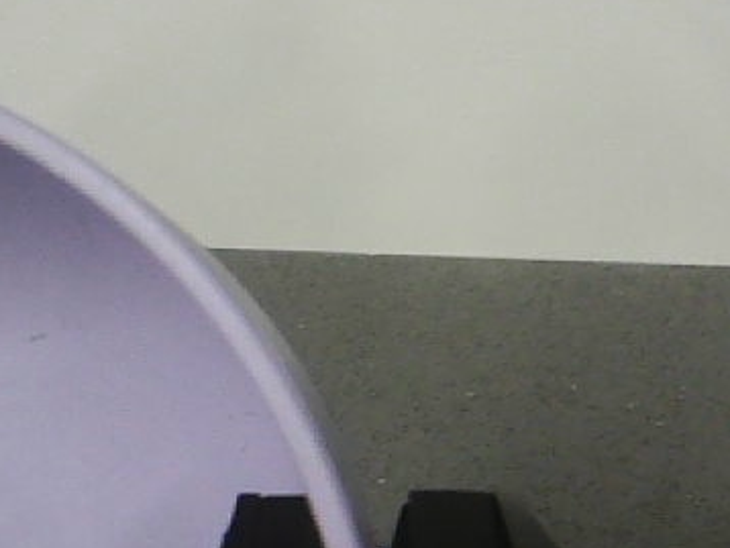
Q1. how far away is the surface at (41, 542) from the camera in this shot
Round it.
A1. 16 centimeters.

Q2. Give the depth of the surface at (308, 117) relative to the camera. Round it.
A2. 68 centimeters.

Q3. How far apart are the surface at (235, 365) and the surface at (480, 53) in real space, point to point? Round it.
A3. 51 centimeters.

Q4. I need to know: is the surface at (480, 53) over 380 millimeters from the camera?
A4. Yes.

